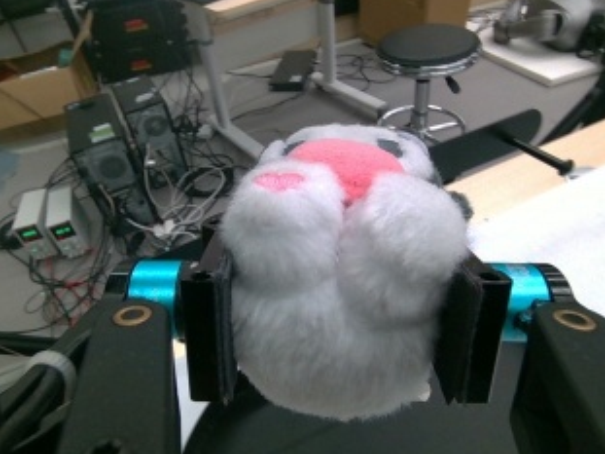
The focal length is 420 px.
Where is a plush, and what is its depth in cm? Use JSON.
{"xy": [345, 225], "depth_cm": 8.5}
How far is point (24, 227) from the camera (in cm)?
134.9
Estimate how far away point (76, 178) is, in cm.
179.1
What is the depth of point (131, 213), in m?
1.45
